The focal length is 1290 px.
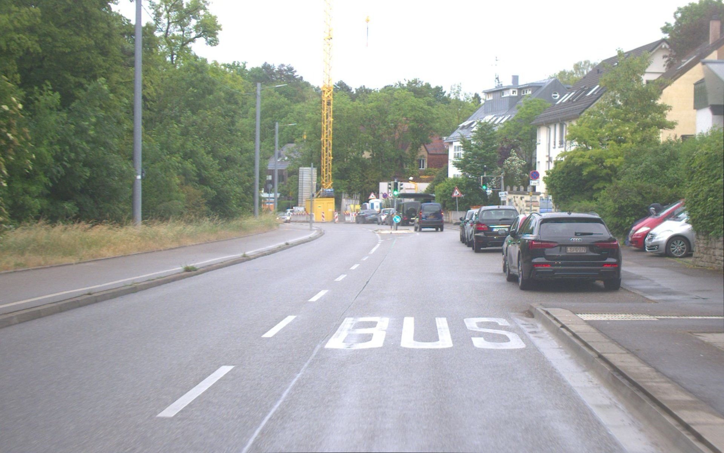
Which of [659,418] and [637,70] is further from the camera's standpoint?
[637,70]

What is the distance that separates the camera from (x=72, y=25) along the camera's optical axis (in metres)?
44.0

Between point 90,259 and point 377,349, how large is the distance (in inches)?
738

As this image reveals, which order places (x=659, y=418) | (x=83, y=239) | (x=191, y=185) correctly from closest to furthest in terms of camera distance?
(x=659, y=418)
(x=83, y=239)
(x=191, y=185)

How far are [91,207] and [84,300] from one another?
77.5ft

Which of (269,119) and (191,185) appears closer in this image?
(191,185)

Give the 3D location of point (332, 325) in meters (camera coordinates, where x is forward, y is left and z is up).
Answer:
(17.06, 0.36, -1.35)

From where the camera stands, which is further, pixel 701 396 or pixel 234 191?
pixel 234 191

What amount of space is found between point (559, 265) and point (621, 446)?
49.3 feet

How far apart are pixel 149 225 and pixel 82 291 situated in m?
21.8

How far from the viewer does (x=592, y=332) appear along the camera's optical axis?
14444mm

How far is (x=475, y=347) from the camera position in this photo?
47.6ft

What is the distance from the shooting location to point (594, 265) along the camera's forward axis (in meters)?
23.2

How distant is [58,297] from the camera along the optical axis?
19.9 m

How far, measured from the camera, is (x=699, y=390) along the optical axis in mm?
9882

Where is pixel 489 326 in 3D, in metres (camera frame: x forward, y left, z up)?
(17.02, -1.71, -1.37)

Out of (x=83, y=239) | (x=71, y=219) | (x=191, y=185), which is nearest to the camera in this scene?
(x=83, y=239)

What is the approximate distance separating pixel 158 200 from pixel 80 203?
33.1 ft

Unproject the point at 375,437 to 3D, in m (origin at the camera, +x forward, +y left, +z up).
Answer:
(8.49, -0.10, -1.40)

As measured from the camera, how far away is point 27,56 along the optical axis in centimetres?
3634

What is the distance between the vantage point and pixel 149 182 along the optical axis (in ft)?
141

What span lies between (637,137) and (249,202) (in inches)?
923

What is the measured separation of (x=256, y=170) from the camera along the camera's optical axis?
7845 cm
